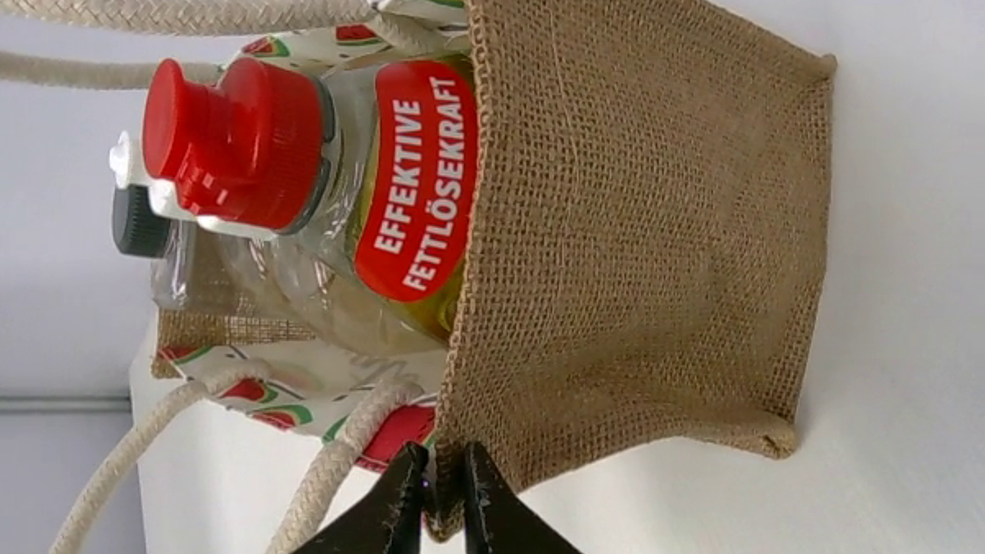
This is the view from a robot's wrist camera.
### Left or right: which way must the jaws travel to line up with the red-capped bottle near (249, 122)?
left

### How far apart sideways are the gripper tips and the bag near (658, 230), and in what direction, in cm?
Close to 5.4 cm right.

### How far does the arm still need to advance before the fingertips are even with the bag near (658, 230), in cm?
Around 5.1 cm forward.

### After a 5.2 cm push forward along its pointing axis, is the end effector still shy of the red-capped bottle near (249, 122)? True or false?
False.

